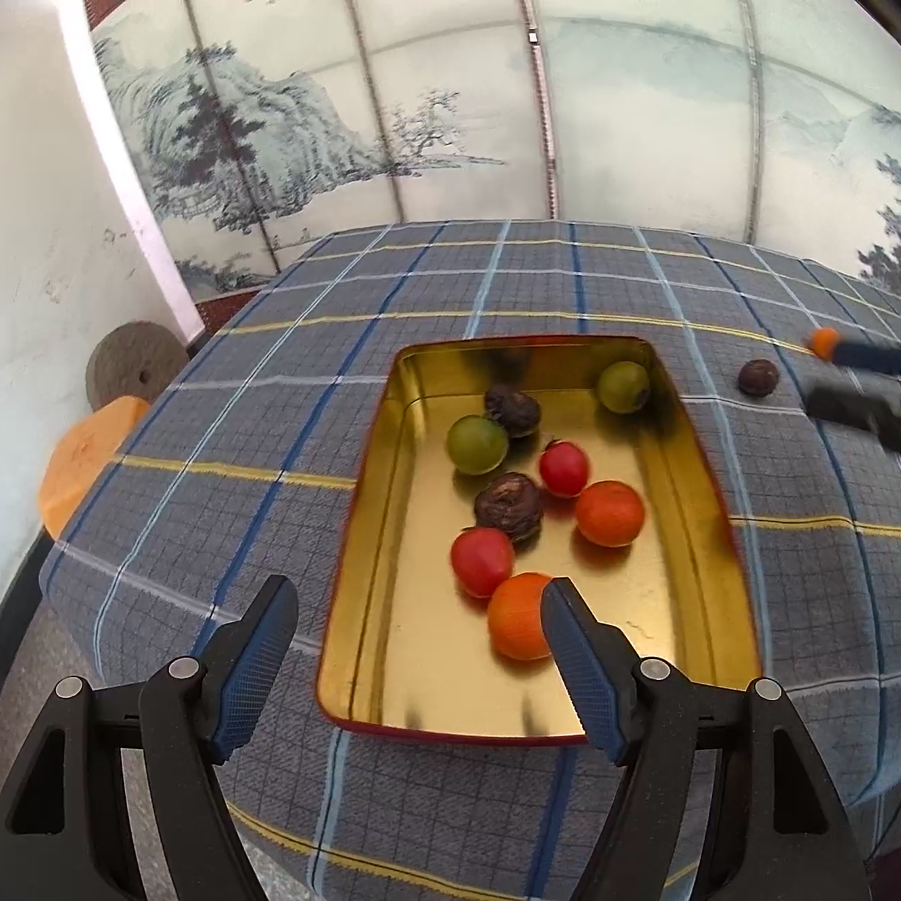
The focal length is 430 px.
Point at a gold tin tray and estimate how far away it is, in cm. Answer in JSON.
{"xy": [409, 661], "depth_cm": 19.1}
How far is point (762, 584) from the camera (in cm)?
16.9
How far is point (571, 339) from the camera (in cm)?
25.9
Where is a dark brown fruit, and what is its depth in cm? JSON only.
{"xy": [509, 504], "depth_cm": 21.4}
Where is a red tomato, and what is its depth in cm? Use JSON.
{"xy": [482, 558], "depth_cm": 19.2}
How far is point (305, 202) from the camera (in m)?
1.114
